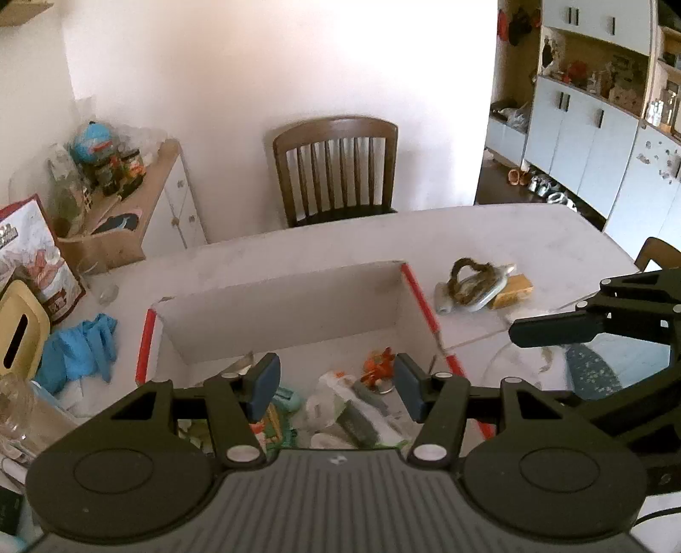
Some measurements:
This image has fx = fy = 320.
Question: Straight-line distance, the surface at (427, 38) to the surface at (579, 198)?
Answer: 187.9 cm

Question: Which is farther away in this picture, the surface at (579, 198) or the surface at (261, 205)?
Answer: the surface at (579, 198)

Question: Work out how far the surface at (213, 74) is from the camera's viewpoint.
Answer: 82.2 cm

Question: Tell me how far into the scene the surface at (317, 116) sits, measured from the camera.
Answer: 103.2 cm

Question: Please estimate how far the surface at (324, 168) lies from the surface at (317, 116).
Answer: 19.9 cm

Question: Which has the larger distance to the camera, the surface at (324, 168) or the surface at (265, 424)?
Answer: the surface at (324, 168)

